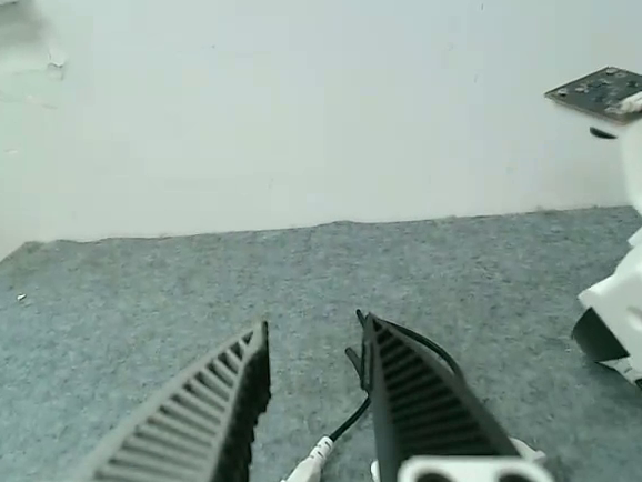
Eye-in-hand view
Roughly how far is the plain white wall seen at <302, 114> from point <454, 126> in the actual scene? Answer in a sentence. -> It comes to 0.133 m.
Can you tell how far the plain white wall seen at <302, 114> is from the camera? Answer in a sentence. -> I'd estimate 0.449 m.
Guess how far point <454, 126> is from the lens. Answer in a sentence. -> The camera is 0.435 m from point <454, 126>.
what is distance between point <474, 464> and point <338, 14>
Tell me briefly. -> Close to 0.386 m.
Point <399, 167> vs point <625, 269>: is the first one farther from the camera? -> yes
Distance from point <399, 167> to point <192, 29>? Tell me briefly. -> Around 0.212 m.
